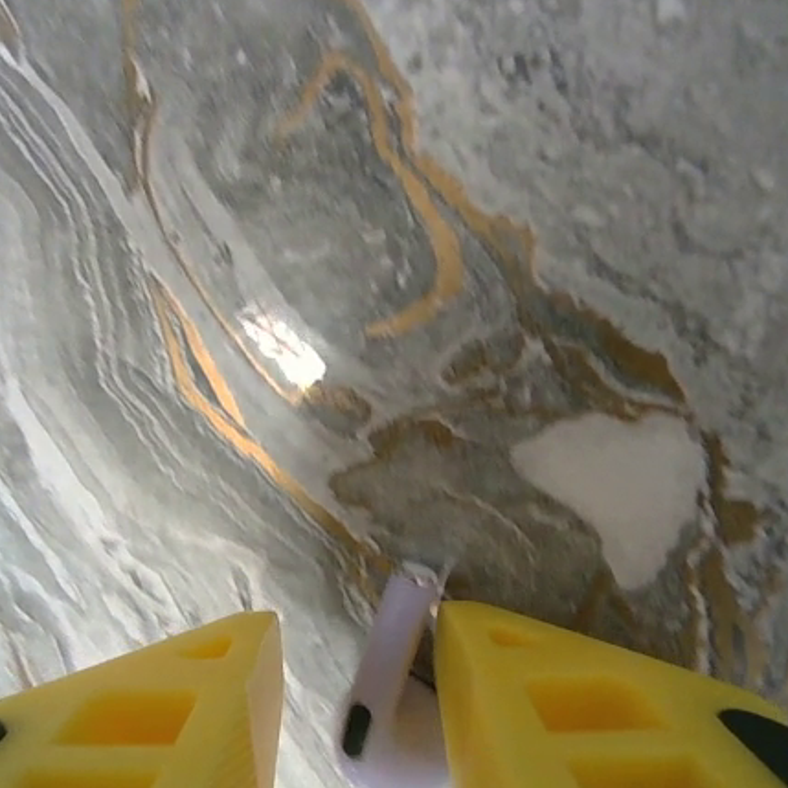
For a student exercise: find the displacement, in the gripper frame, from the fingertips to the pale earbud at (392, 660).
4 millimeters right, 1 millimeter down, 3 millimeters back
